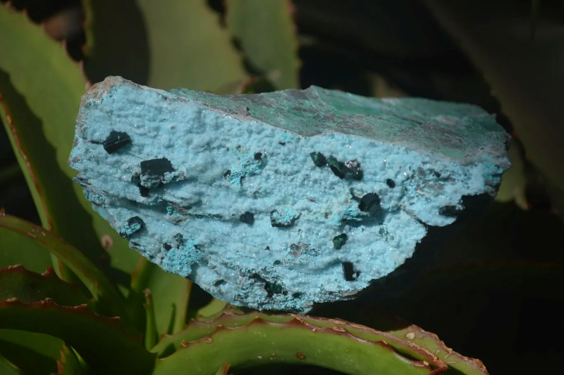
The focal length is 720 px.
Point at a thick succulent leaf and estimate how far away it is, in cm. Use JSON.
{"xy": [291, 344], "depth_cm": 20.6}
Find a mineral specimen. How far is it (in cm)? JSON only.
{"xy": [279, 181], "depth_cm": 20.1}
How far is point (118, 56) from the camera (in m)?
0.299
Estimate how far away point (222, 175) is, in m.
0.201
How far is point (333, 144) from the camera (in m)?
0.198
